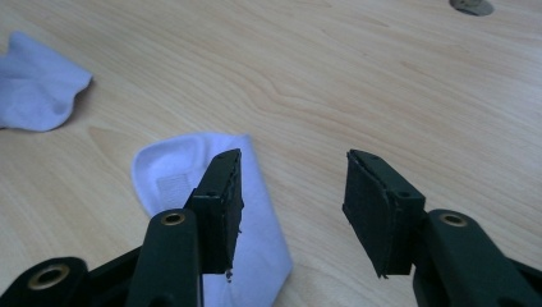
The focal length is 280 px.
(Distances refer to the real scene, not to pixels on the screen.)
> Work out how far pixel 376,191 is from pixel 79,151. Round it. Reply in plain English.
Best guess: 22 centimetres.
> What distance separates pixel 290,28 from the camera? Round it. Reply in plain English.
30 centimetres, roughly.
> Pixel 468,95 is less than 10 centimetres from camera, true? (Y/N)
N.
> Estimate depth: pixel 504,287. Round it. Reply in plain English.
It's 5 centimetres away.
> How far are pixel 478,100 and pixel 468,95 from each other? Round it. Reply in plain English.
Estimated: 1 centimetre.
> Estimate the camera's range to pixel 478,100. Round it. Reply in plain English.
Depth: 24 centimetres.
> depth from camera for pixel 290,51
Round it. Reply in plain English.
Pixel 290,51 sits about 28 centimetres away.
